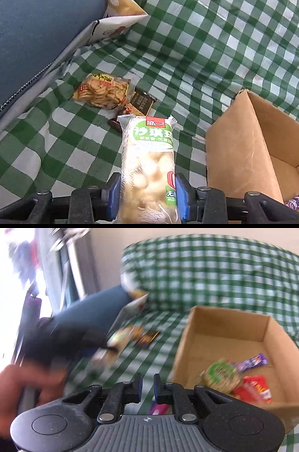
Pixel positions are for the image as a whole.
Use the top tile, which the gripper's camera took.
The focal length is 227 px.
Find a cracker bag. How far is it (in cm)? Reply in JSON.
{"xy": [102, 89], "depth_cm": 35.1}
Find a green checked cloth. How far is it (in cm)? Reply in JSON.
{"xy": [216, 21], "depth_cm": 52.3}
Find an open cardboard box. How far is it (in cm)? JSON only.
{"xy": [239, 151], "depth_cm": 31.4}
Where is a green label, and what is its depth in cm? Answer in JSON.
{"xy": [148, 161], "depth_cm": 15.5}
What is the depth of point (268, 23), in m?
0.537
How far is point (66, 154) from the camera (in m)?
0.285
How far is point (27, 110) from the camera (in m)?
0.275
